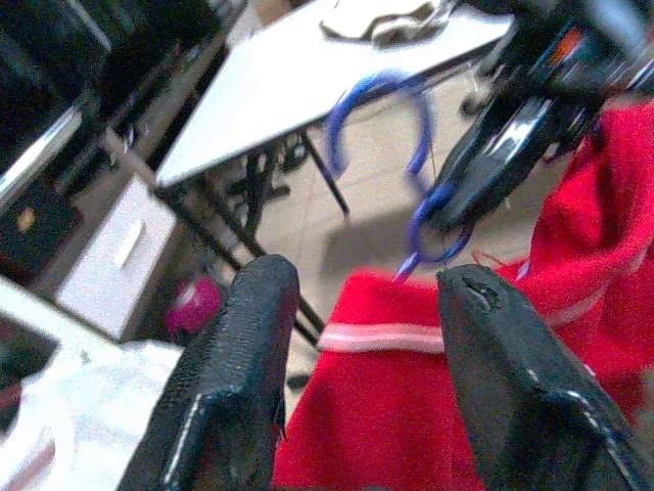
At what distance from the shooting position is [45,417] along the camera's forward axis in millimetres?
417

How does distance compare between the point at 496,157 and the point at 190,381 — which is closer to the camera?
the point at 190,381

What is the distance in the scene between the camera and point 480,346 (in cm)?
7.3

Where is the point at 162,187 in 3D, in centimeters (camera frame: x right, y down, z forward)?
(-28.4, -10.3, 70.5)

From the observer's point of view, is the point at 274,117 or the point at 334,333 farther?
the point at 274,117

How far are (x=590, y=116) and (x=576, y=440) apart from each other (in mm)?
158

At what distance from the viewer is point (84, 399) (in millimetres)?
430

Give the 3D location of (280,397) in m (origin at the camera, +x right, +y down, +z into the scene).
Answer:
(-0.008, 0.026, 0.071)

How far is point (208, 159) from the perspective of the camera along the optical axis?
0.742 meters

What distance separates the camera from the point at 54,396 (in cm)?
41.6

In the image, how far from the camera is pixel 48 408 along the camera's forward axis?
1.365 ft

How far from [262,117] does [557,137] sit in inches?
25.63

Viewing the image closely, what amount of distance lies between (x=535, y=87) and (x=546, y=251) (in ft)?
0.358

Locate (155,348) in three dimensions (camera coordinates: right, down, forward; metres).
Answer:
(-0.194, 0.113, 0.461)

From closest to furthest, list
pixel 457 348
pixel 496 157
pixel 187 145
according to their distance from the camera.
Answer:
pixel 457 348 < pixel 496 157 < pixel 187 145

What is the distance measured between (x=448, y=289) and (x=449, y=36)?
0.633 metres

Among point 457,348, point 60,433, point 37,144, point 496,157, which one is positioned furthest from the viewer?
point 37,144

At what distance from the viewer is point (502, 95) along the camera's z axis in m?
0.173

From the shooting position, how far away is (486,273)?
0.281ft

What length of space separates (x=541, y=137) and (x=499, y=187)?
0.029m

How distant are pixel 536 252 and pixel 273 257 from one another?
20.3 cm

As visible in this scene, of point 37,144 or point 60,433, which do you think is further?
point 37,144

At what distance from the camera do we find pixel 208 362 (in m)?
0.061
